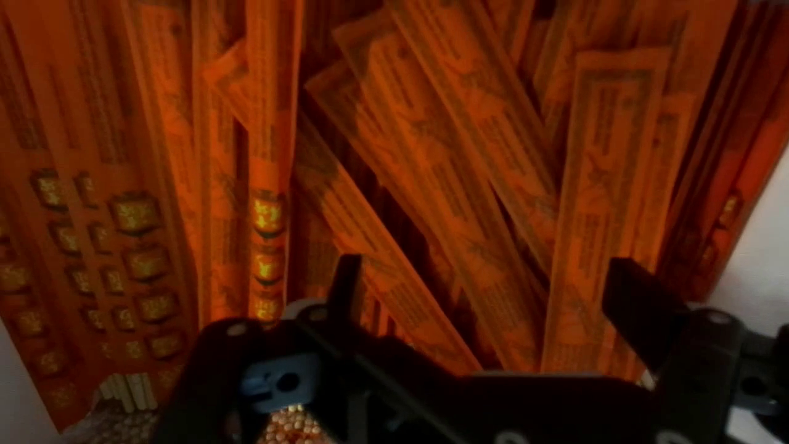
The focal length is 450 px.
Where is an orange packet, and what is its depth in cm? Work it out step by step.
Position in the image: (461, 56)
Edges: (461, 139), (529, 101)
Span in the image = √((529 - 461)² + (139 - 101)²) = 78 px
Physical span ≈ 2.6 cm
Distance from the camera = focal length × physical span / span in the image = 450 × 2.6 / 78 = 15.0 cm
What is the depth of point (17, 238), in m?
0.21
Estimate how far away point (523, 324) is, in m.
0.19
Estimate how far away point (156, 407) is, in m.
0.28
